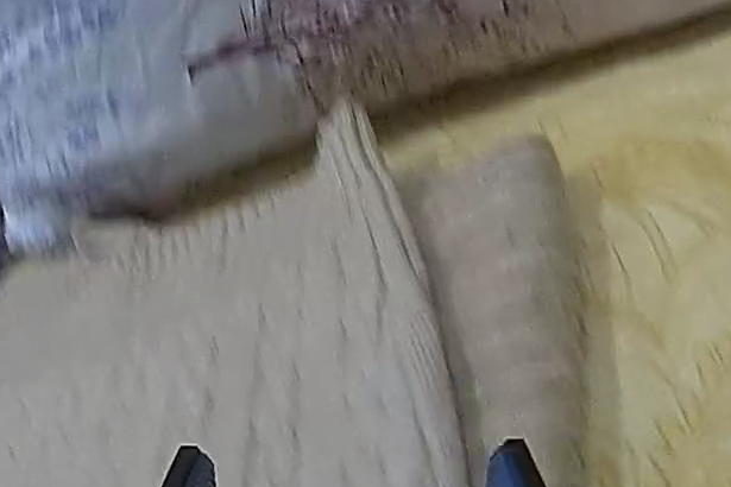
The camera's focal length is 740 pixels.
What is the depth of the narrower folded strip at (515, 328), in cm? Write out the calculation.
Physical size ≈ 3.5 cm
Edge pixels: (445, 347), (584, 310)
Size in pixels = √((584 - 445)² + (347 - 310)²) = 144 px
Depth = focal length × physical size / size in pixels = 740 × 3.5 / 144 = 18.0 cm
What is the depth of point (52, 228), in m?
0.32
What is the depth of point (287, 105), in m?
0.26
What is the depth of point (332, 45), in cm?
23.8
